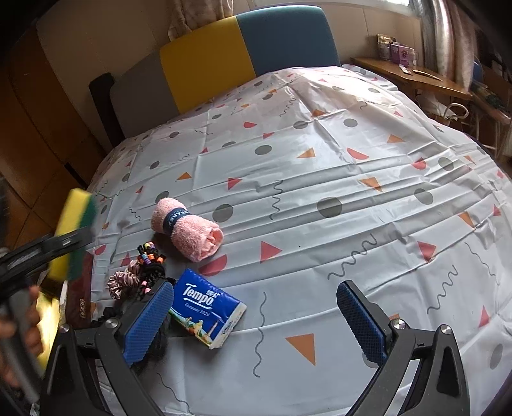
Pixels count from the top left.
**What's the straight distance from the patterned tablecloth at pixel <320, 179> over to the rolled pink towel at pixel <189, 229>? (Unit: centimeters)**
Roughly 17.9 centimeters.

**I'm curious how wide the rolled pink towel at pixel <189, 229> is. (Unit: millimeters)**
45 millimeters, roughly.

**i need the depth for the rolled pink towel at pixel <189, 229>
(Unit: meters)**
The camera is 0.213 meters from the rolled pink towel at pixel <189, 229>.

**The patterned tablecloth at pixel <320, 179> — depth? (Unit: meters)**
0.251 meters from the camera.

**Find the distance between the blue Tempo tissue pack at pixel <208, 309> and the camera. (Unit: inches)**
6.4 inches, roughly.

